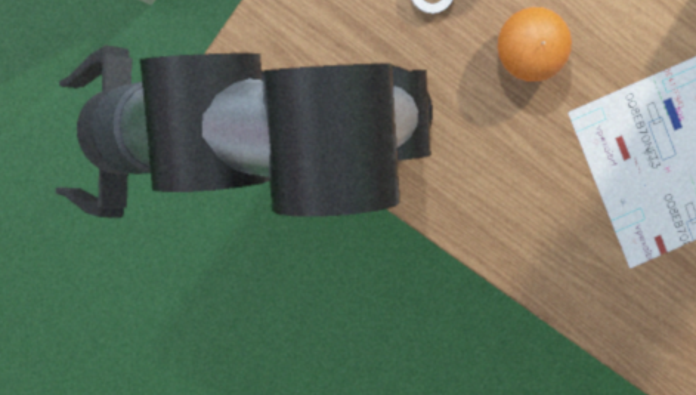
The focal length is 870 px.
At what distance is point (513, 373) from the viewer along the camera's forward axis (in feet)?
6.546

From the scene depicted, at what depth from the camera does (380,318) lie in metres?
1.976

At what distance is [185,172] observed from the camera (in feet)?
1.942

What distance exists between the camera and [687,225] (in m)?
1.058

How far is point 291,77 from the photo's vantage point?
0.529 meters

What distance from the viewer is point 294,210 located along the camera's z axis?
54.1cm

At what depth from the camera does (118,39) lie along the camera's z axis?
74.60 inches

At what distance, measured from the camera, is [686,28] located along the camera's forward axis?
102.8 cm

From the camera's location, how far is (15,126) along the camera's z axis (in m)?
1.917
